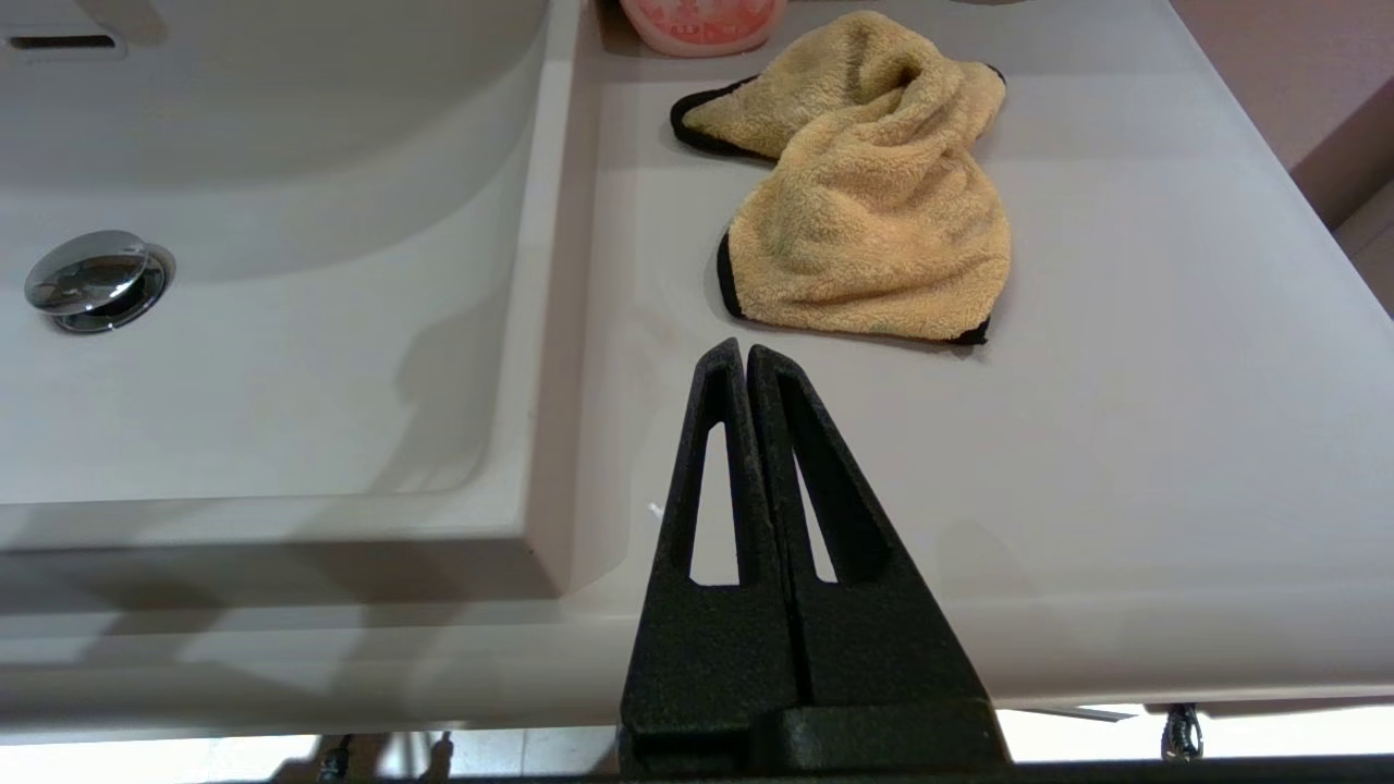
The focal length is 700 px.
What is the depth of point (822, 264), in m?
0.303
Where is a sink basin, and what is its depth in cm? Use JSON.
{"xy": [327, 143], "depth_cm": 42.8}
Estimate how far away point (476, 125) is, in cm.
41.0
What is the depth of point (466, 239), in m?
0.376
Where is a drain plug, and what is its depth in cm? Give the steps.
Pixel: (99, 279)
Edges: (60, 327), (134, 236)
Size in pixels = sqrt((134 - 60)^2 + (327 - 236)^2) = 117 px
True size: about 7.1 cm
Distance = focal length * true size / size in pixels = 700 * 7.1 / 117 = 42.5 cm
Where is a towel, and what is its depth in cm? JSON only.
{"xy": [868, 237], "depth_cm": 30.3}
